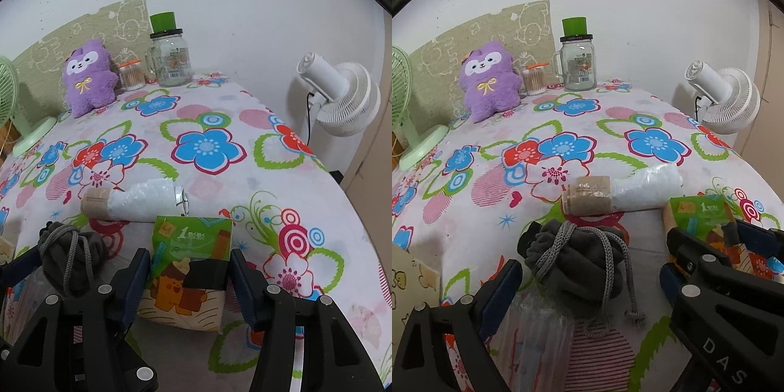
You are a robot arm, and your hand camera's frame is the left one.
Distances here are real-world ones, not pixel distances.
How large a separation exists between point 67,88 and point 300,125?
849mm

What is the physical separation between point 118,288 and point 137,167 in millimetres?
148

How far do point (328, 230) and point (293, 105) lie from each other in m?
0.677

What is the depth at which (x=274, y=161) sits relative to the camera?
0.182 meters

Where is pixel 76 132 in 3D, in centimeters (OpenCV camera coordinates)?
(-23.6, -13.1, 30.1)

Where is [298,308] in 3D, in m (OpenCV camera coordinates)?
(0.047, 0.049, 0.062)

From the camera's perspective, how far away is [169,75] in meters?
0.349

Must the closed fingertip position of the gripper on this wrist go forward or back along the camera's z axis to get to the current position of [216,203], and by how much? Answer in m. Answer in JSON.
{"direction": "forward", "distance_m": 0.029}

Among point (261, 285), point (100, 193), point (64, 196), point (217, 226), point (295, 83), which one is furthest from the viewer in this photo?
point (295, 83)

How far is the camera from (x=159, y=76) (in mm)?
361

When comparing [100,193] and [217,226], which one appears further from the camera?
[100,193]

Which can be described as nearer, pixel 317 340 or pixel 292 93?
pixel 317 340

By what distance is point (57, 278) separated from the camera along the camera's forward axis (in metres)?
0.096

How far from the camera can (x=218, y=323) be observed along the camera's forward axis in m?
0.082

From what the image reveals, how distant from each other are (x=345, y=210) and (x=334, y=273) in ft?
0.225

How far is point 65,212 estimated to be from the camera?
168 millimetres

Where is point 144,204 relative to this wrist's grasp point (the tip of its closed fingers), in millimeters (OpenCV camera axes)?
(-35, -38, 9)

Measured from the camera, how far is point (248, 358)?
7.8cm

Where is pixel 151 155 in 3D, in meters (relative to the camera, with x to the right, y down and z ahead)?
(-0.051, -0.047, 0.207)

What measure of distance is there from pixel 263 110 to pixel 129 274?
11.32 inches

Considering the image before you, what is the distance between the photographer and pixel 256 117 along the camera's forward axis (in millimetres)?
245

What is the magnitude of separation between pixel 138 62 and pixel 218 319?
1.585 feet

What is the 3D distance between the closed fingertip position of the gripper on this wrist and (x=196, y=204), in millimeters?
48

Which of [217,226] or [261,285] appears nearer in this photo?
[261,285]

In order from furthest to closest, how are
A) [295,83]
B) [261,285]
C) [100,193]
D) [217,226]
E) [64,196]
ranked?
[295,83]
[64,196]
[100,193]
[217,226]
[261,285]

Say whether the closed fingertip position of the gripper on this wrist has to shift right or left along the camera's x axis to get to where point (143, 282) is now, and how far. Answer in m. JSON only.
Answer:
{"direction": "left", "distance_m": 0.025}

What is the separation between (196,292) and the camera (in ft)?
0.296
